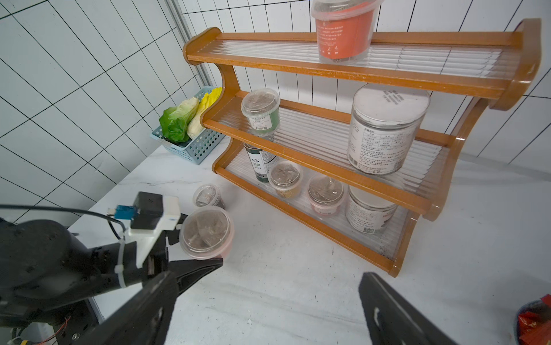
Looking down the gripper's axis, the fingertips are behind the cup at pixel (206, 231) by 166 mm.
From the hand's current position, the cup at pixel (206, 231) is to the left.
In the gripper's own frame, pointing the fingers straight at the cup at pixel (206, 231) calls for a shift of 96 mm to the left and 121 mm down.
